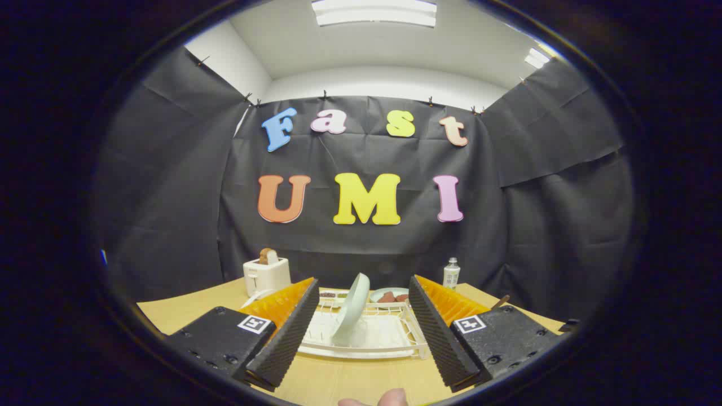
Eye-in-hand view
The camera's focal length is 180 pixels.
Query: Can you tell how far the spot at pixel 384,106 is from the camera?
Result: It's roughly 1.074 m from the lens.
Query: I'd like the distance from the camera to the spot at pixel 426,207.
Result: Estimated at 0.951 m.
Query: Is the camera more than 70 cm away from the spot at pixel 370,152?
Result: yes
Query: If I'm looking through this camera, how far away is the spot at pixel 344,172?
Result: The spot at pixel 344,172 sits about 0.975 m away.
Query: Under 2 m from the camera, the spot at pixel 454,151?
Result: yes
